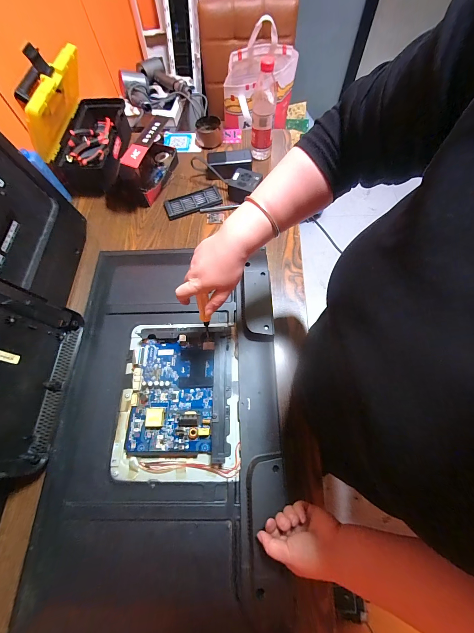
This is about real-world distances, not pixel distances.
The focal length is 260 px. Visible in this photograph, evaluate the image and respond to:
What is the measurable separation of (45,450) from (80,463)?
0.260 ft

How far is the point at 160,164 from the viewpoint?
0.71 metres

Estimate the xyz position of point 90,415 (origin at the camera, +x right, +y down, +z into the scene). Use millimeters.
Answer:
(-266, 179, 473)

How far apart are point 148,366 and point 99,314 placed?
0.17m

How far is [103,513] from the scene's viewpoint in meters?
0.40

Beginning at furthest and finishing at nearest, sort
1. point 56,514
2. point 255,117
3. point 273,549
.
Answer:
point 255,117 → point 56,514 → point 273,549

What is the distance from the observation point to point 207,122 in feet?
2.53

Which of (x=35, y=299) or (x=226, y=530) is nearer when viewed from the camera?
(x=226, y=530)

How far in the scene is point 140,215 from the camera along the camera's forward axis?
69.0 cm

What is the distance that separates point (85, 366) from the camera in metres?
0.52

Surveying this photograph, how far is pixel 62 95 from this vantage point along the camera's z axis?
0.65m

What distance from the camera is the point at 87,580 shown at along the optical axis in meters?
0.37

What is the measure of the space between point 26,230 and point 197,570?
664mm

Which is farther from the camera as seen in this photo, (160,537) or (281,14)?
(281,14)

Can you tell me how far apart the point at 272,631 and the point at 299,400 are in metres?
0.30

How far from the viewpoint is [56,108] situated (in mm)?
651

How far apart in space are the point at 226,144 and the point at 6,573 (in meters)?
1.04

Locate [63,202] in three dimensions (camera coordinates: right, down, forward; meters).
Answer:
(-0.406, -0.267, 0.608)

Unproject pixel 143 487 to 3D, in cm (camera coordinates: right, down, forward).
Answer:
(-15.0, 27.4, 41.8)

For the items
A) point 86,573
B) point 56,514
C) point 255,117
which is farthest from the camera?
point 255,117

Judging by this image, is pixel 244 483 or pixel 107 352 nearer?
pixel 244 483

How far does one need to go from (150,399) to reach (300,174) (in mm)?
421

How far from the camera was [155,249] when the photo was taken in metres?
0.65
